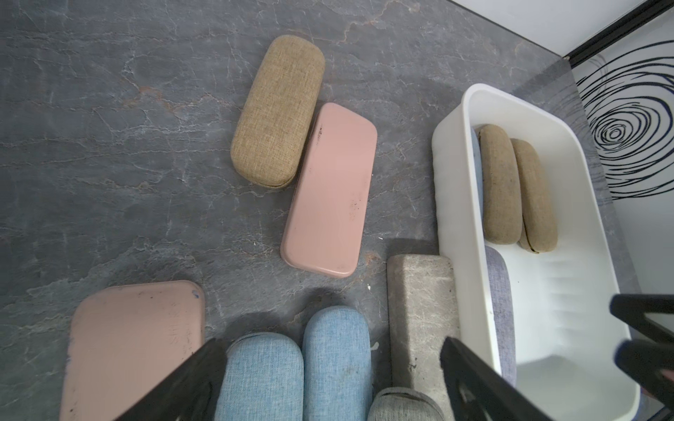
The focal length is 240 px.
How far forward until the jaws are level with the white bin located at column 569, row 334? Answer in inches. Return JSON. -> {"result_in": 6.5}
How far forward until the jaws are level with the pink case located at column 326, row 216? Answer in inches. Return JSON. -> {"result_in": 5.0}
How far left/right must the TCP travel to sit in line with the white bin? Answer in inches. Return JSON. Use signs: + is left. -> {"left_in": -13.2}
